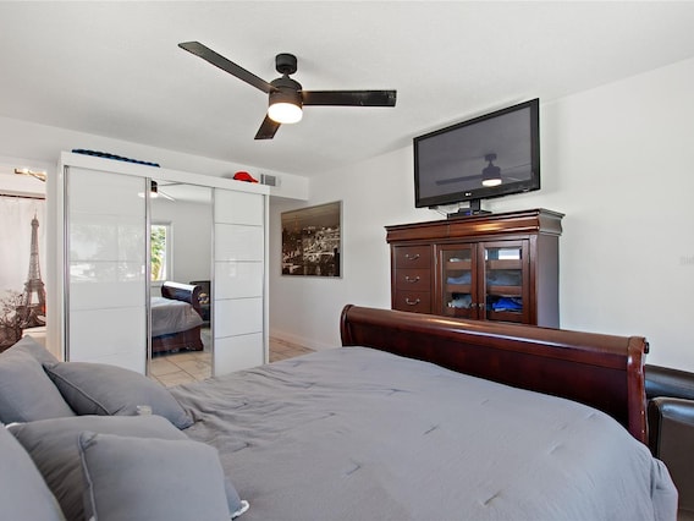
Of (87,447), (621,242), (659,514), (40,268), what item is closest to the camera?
(87,447)

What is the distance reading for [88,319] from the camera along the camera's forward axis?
3.05 m

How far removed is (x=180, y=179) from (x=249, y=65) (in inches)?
70.4

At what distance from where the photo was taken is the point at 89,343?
9.98 feet

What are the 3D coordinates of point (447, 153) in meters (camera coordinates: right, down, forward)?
(0.92, -0.98, 3.29)

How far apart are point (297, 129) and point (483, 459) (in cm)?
313

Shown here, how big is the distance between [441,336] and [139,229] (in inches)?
118

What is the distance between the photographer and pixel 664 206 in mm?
2492

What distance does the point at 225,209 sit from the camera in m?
3.99

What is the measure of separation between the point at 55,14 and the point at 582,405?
3129 mm

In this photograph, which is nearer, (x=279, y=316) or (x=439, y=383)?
(x=439, y=383)

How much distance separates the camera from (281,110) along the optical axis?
2135 millimetres

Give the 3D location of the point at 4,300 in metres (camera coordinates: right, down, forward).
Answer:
(-4.84, 0.56, 4.80)

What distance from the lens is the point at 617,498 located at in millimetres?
1121

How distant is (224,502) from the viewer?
74 centimetres

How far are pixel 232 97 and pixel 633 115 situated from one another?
2955 millimetres

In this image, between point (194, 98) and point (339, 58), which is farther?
point (194, 98)

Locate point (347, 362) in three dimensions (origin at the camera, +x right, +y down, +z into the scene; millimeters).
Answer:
(0, 582, 2029)

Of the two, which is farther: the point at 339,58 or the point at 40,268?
the point at 40,268

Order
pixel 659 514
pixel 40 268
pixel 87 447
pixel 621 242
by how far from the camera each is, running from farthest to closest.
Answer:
pixel 40 268
pixel 621 242
pixel 659 514
pixel 87 447

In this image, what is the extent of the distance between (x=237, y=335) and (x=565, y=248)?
3348 mm

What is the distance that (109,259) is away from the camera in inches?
126

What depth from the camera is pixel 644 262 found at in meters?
2.57
